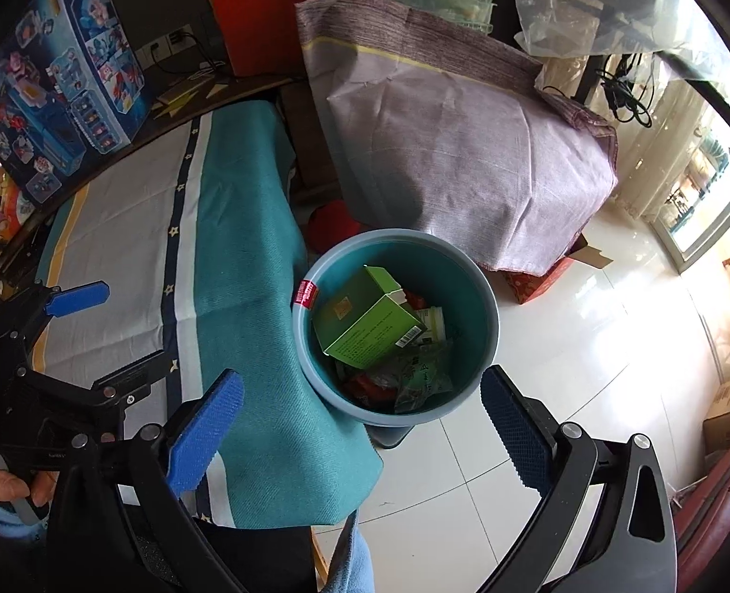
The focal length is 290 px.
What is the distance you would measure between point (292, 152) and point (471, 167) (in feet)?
1.370

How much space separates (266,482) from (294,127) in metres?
0.662

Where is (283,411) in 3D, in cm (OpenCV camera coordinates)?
(-6.9, 9.8, 22.9)

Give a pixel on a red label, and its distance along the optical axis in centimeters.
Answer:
(306, 293), 33.4 centimeters

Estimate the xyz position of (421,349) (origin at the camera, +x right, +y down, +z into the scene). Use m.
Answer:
(0.076, 0.072, 0.384)

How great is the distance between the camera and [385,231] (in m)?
0.361

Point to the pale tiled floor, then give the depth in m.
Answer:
[580,363], 0.687 m

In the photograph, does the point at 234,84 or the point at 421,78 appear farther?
the point at 234,84

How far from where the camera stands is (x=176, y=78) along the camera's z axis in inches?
22.22

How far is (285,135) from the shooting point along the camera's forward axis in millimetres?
559

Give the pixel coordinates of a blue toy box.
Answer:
(68, 88)

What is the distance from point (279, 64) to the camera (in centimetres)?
47.0

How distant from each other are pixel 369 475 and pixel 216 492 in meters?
0.176

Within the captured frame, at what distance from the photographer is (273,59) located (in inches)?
17.89

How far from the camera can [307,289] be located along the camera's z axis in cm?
33.5

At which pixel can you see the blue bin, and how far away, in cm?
(491, 311), 31.0 cm

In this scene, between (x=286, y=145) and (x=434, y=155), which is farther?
(x=286, y=145)

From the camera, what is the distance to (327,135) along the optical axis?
52.3 cm

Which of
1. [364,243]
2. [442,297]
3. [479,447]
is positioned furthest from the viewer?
[479,447]

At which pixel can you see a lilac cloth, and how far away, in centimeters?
(462, 140), 36.5 centimeters

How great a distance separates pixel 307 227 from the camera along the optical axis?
0.788m

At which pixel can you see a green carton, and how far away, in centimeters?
(367, 323), 31.4 centimeters

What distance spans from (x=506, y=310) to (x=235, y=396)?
0.811 m
